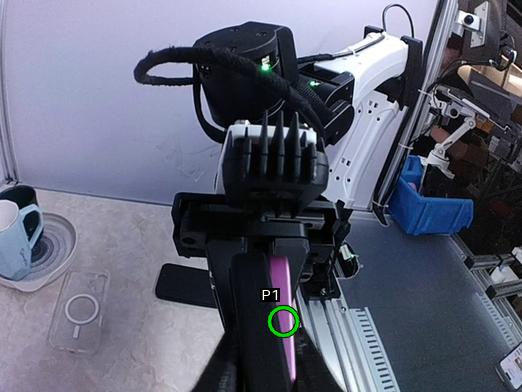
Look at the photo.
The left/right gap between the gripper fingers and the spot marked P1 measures 0.2 inches right.
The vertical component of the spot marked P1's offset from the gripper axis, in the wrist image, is 0.6 inches up.
